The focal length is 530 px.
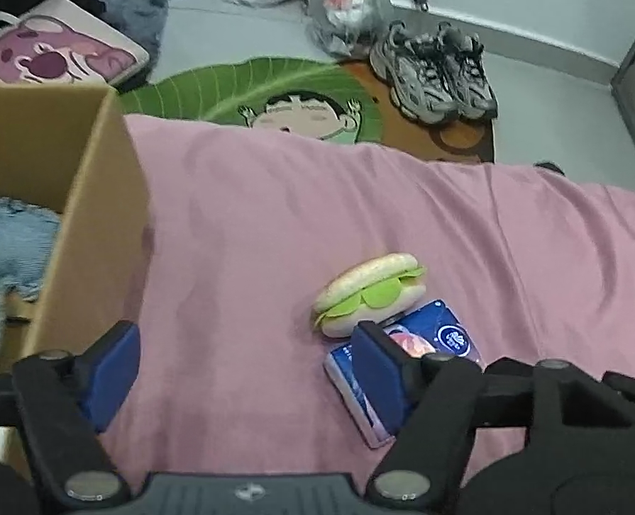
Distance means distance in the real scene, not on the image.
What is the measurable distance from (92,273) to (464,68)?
102.4cm

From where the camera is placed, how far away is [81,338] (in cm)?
17.8

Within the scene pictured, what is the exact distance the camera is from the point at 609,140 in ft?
3.904

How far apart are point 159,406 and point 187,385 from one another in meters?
0.017

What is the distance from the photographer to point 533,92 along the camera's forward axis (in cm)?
121.8

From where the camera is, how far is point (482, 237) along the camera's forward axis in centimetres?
31.7

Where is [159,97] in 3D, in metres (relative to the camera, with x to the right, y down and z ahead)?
(-0.304, -0.310, 0.958)

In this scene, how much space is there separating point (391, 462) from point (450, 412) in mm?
19

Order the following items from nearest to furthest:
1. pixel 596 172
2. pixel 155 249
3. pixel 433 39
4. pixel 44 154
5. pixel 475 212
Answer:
pixel 44 154
pixel 155 249
pixel 475 212
pixel 433 39
pixel 596 172

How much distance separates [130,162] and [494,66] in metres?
1.237

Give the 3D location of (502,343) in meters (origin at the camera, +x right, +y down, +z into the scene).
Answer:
(0.106, 0.050, 0.285)

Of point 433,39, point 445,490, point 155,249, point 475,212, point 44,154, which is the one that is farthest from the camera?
point 433,39

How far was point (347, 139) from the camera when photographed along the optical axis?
3.240 ft

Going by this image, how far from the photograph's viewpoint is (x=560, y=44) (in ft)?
4.050

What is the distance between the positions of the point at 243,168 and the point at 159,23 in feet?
3.122

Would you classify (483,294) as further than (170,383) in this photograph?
Yes

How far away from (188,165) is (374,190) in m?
0.116

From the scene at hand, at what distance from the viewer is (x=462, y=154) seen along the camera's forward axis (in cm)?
103.1

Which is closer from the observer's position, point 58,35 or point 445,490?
point 445,490

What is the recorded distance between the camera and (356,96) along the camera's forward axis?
1058 millimetres

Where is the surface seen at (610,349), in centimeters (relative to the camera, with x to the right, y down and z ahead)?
(18.5, 6.1, 29.1)

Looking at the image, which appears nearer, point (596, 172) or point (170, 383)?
point (170, 383)

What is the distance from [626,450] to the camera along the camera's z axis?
6.6 cm
